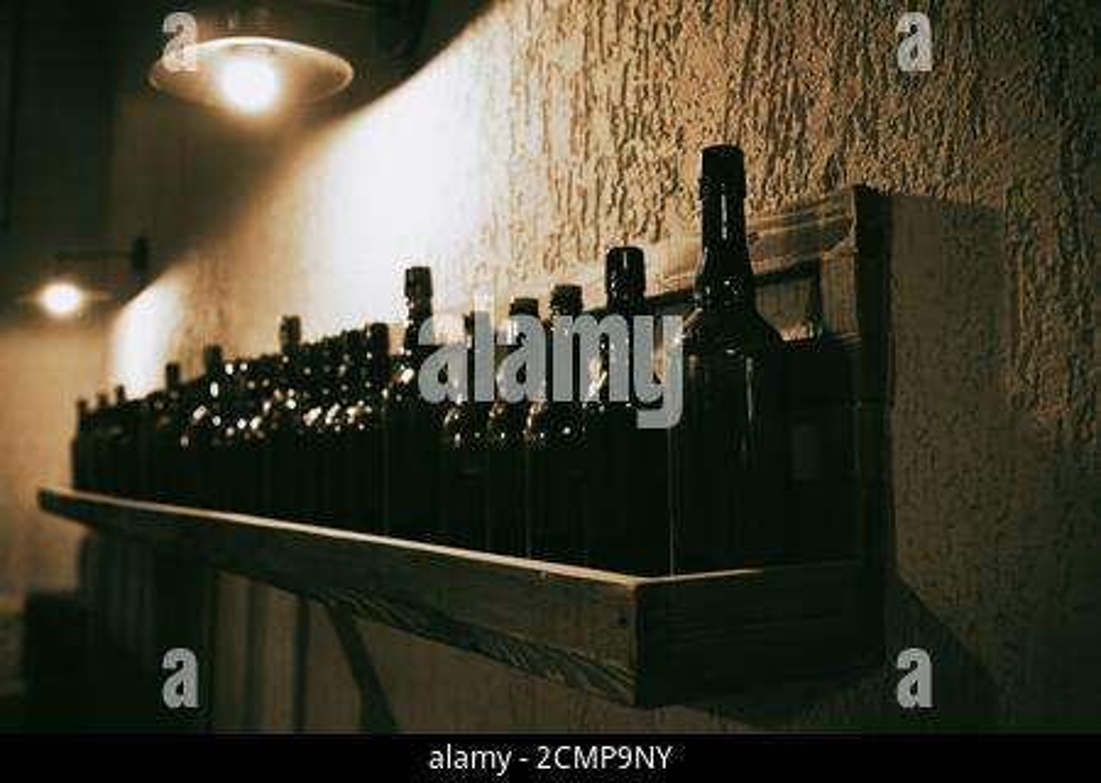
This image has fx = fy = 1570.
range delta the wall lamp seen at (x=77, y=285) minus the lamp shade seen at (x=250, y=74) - 2.01 m
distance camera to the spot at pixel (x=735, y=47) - 1.58 m
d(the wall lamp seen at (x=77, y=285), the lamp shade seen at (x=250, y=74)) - 2.17 m
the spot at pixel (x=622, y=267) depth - 1.46 m
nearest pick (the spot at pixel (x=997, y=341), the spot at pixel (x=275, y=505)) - the spot at pixel (x=997, y=341)
